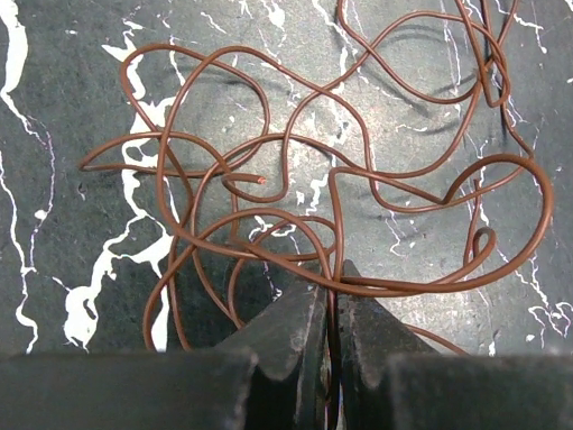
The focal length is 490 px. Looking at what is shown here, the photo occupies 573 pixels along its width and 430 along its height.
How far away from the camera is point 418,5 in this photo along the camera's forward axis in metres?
0.190

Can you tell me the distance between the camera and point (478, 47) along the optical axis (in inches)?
7.55

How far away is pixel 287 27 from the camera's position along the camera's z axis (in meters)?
0.186

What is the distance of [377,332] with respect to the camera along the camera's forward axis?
0.086 meters

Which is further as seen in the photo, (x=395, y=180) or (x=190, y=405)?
(x=395, y=180)

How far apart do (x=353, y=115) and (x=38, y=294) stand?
13.1 centimetres

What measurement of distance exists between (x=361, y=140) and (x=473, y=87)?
53 millimetres

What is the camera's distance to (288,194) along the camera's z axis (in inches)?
7.33

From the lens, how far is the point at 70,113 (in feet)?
0.589

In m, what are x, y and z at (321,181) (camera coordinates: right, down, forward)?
(0.014, -0.013, 0.187)

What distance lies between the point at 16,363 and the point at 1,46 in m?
0.177

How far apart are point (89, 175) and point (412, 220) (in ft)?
0.398

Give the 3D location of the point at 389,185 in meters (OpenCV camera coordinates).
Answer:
(0.041, -0.012, 0.189)

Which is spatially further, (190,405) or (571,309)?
(571,309)

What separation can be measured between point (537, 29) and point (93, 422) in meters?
0.221

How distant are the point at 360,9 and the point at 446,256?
0.342 feet

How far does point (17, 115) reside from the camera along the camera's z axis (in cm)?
17.8

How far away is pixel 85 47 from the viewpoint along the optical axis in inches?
7.08

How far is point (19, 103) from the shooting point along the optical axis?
0.585 feet

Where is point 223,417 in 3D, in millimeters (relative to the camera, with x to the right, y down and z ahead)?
(-4, 14, 34)
